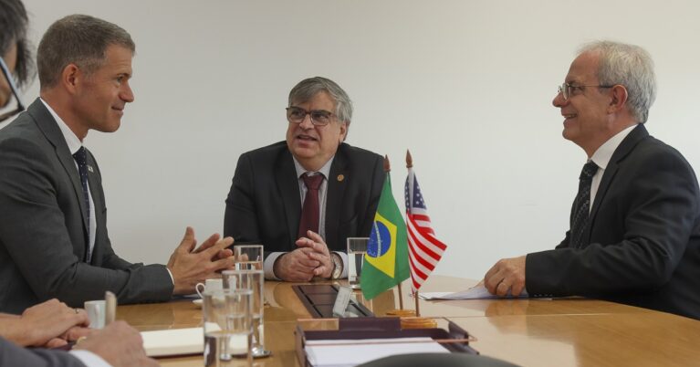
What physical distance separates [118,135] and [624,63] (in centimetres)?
287

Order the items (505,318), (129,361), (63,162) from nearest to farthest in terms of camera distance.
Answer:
(129,361), (505,318), (63,162)

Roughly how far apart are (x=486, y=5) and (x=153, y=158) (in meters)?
2.40

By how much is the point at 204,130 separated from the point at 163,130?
0.80ft

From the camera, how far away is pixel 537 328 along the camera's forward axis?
6.69 feet

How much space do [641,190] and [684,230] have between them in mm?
207

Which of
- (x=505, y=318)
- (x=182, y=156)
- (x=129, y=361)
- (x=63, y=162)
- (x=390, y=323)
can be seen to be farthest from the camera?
(x=182, y=156)

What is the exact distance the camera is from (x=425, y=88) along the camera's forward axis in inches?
195

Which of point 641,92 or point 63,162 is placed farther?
point 641,92

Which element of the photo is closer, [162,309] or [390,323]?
[390,323]

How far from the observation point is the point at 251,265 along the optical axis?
96.4 inches

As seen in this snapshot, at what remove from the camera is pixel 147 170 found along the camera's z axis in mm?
4548

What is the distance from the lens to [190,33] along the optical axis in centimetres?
460

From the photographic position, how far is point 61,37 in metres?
2.93

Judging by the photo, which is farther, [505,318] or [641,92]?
[641,92]

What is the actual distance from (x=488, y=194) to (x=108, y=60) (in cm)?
287

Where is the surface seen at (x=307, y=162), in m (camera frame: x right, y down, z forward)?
(-0.23, -0.11, 3.97)

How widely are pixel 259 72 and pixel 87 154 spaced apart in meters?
1.72

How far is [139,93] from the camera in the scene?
4536 millimetres

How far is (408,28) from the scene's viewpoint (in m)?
4.93

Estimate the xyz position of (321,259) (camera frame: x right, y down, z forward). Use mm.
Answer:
(-122, 328, 3244)

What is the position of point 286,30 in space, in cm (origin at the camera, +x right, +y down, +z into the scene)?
(-40, -96, 474)

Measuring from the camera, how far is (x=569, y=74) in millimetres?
3451
